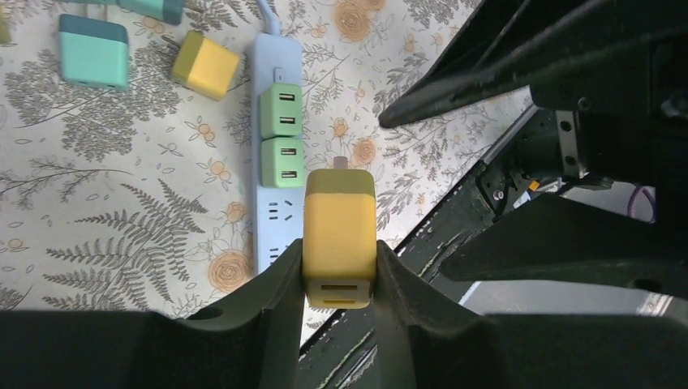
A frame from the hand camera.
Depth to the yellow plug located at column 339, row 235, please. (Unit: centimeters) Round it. 12
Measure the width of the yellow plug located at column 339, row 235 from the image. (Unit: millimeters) 25
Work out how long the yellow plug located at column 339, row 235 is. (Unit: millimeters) 53
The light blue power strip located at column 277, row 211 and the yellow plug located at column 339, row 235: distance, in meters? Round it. 0.21
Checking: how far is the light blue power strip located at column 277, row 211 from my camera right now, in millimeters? 320
